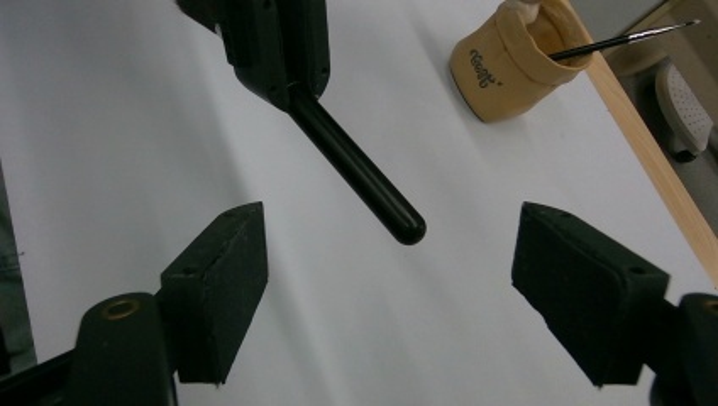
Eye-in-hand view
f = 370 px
**What's the camera's distance to the point at [258, 149], in millimetres? Number only.**
234

**In this photo, does the point at [691, 256] lie less than 800 millimetres from the point the shot was taken from?**
yes

**i need the depth for the cup at [508, 65]
In millimetres, please. Number only.**
270

